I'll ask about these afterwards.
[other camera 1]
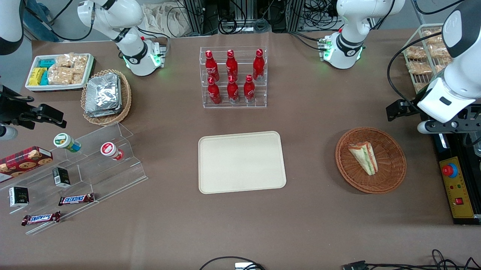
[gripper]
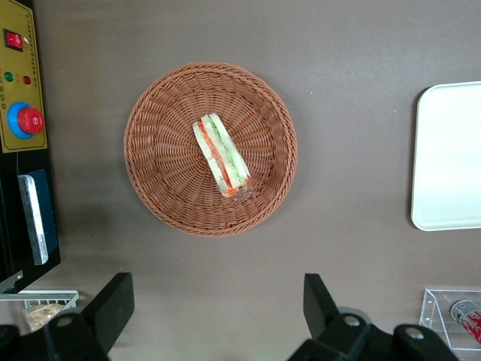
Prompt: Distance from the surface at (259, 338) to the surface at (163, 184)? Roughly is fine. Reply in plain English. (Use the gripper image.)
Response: They're about 15 inches apart.

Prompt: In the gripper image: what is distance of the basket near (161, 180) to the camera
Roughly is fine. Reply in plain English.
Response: Roughly 22 inches.

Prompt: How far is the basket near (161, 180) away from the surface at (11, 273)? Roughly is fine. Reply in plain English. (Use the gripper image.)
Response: I'd say 11 inches.

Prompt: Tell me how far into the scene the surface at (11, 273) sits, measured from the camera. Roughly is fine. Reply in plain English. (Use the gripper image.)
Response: I'd estimate 18 inches.

